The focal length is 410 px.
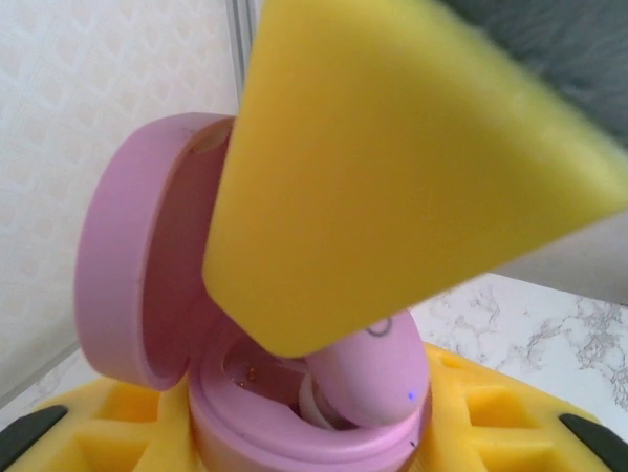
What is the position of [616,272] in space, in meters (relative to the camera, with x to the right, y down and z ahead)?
(0.453, 0.054, 0.610)

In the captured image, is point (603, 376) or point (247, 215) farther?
point (603, 376)

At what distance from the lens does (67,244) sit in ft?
1.657

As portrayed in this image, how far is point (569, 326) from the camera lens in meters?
0.529

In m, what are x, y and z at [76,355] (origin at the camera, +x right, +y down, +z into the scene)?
(-0.303, 0.151, 0.509)

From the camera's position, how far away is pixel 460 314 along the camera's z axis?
555 mm

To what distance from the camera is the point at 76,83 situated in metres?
0.465

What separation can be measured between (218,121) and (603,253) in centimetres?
70.4

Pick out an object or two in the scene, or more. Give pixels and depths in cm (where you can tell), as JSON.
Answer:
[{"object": "open charging case", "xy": [143, 294]}, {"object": "pink earbud", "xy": [371, 386], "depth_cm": 5.2}]

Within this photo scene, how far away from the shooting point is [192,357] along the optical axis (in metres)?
0.067

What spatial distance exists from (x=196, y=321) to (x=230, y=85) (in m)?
0.703

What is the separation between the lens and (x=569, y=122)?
0.094 ft

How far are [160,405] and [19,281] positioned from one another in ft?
1.674

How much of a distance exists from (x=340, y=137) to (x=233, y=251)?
0.017 m

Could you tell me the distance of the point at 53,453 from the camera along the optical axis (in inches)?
1.96

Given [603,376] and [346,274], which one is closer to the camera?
[346,274]

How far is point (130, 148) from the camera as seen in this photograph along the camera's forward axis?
0.049 meters

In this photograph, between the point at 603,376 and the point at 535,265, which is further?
the point at 535,265
